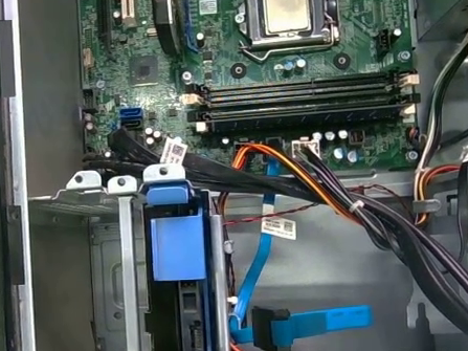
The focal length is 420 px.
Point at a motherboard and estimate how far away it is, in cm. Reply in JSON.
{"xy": [217, 59], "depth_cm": 31.5}
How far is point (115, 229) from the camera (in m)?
0.33
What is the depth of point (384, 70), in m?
0.30
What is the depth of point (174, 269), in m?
0.17
